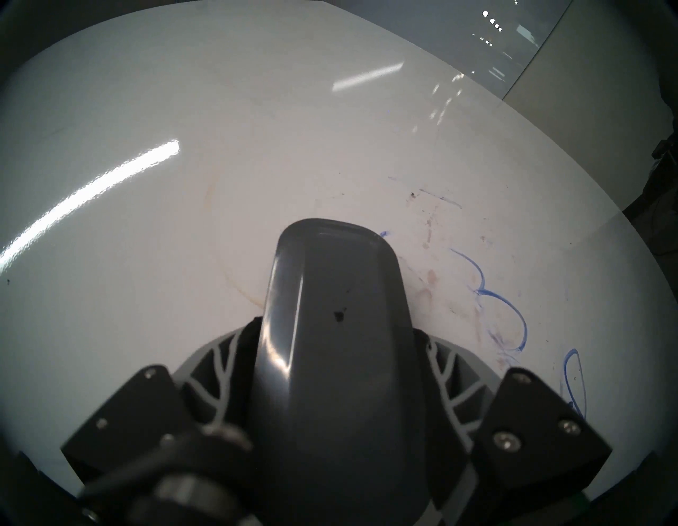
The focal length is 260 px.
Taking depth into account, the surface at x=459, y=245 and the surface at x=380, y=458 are 162 mm apart.
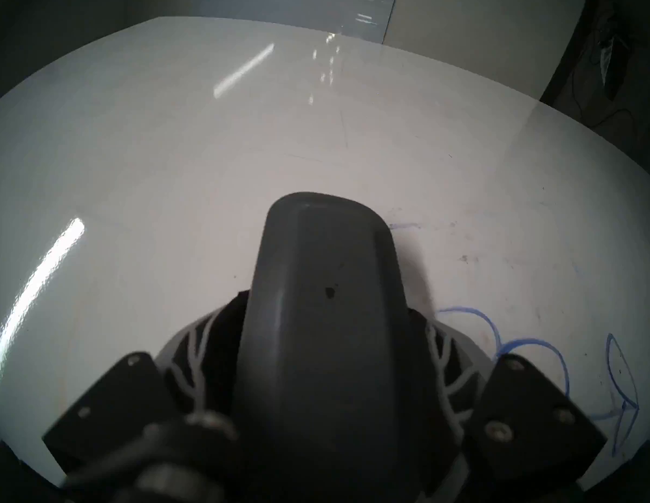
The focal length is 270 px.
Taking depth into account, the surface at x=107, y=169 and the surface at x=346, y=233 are 155 mm apart.
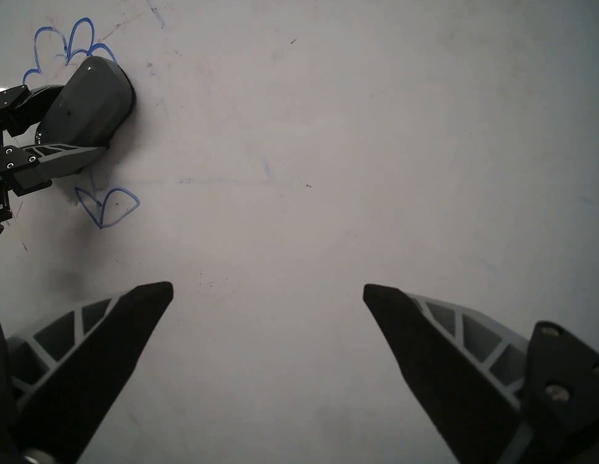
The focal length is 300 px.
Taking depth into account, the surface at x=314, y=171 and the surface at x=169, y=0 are 187 mm apart.
